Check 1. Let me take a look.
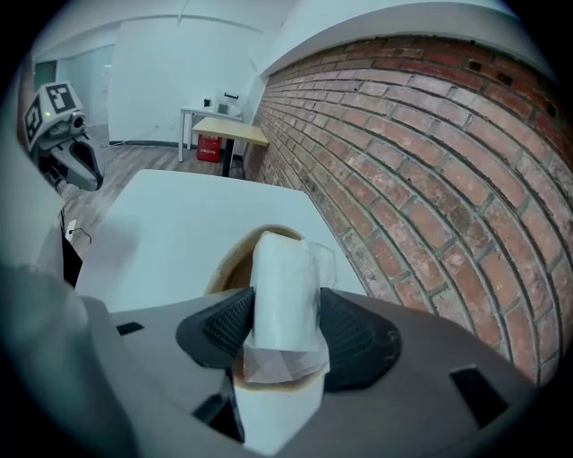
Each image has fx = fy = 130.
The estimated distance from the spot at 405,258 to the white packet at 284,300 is 30.0 cm.
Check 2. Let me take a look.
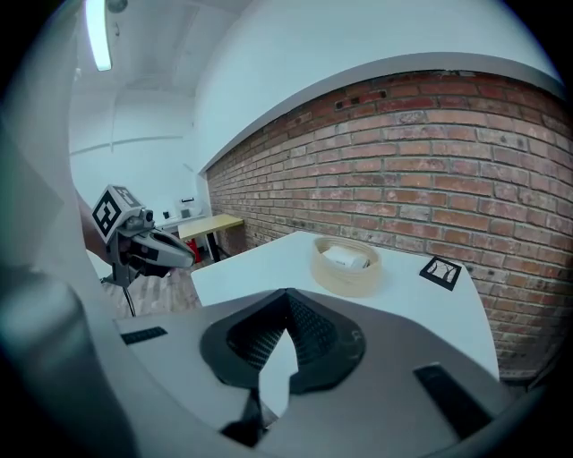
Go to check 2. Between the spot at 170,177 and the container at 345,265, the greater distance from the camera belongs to the spot at 170,177.
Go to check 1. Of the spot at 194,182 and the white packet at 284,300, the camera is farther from the spot at 194,182.
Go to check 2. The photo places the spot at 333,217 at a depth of 64.3 cm.
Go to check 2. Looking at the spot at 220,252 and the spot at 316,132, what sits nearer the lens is the spot at 316,132.
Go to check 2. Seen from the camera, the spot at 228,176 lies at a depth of 140.5 cm.
